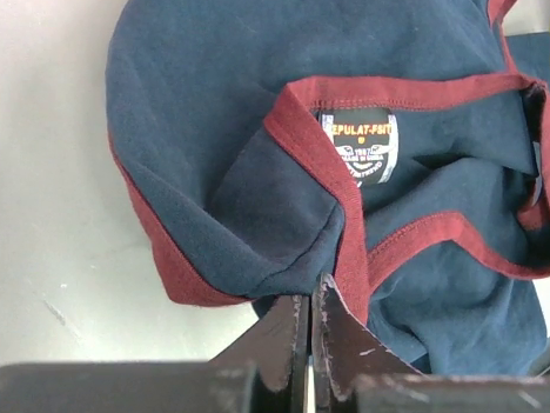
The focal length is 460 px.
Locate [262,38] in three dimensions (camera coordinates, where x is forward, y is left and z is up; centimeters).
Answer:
(21.4, 0.5, 7.7)

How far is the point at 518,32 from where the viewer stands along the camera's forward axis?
38.3 cm

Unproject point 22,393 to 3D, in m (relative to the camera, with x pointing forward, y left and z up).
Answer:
(0.034, 0.019, -0.014)

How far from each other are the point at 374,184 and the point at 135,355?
0.15m

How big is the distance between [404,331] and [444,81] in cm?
14.2

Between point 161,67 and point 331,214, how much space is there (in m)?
0.09

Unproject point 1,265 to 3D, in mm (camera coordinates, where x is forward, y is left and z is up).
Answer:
(208, 120, -26)

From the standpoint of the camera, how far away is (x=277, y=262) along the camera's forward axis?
0.14m

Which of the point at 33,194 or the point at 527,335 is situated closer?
the point at 33,194

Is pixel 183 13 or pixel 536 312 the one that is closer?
pixel 183 13

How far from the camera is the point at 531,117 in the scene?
0.919 ft

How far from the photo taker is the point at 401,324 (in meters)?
0.25

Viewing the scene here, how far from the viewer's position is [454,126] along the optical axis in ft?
0.83

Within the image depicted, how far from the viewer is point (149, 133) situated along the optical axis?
172 mm

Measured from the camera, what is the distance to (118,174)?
0.762ft

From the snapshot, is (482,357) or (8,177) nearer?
(8,177)

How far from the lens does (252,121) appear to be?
0.668 feet

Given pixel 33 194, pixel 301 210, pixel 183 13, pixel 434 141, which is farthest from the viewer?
pixel 434 141

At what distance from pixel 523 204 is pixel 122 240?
243 millimetres

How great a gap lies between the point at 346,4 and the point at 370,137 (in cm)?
7.2

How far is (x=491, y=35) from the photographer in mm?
298

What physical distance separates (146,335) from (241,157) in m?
0.11

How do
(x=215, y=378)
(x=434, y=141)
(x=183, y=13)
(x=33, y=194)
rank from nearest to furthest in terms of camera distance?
(x=215, y=378) → (x=183, y=13) → (x=33, y=194) → (x=434, y=141)
